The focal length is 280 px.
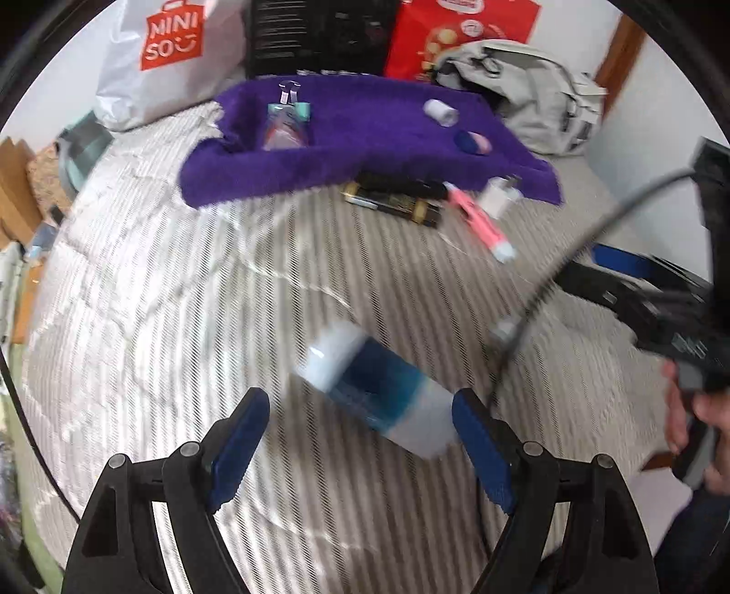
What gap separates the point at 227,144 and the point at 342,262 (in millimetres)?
132

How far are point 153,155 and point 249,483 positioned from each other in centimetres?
34.0

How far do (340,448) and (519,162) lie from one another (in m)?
0.338

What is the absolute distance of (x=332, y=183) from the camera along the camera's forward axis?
8.07 inches

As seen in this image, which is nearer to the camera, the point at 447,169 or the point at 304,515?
the point at 304,515

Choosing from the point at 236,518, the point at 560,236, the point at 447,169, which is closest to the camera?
the point at 236,518

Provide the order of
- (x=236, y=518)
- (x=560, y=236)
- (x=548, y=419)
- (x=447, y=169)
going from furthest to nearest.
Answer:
(x=560, y=236) → (x=447, y=169) → (x=548, y=419) → (x=236, y=518)

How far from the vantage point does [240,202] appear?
0.633ft

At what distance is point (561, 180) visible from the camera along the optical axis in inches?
11.91

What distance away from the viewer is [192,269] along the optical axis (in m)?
0.164

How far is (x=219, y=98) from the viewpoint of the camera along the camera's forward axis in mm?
225

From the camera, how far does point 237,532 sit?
104mm

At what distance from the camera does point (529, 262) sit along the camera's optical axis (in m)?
0.207

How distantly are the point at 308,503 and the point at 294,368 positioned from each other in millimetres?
73

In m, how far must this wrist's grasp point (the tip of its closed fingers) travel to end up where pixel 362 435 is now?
0.028

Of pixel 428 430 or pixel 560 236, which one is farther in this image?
pixel 560 236

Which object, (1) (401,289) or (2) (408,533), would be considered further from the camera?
(1) (401,289)

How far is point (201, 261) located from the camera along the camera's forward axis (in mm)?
167

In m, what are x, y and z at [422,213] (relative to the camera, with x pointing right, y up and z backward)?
(0.047, 0.078, -0.198)

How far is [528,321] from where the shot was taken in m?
0.180

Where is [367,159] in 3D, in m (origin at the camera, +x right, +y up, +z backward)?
(0.006, 0.120, -0.189)

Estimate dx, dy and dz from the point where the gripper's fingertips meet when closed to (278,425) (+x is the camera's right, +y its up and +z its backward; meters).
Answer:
(-0.042, -0.021, -0.003)

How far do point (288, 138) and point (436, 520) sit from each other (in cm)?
27.8

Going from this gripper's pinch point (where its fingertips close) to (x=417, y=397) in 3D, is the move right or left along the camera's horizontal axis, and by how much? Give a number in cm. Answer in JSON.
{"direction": "right", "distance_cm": 2.4}

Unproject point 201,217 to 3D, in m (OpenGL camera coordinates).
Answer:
(-0.124, 0.078, -0.183)

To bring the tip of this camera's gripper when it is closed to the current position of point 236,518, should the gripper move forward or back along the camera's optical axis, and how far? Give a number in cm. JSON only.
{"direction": "back", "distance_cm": 2.2}

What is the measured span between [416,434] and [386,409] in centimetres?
1.9
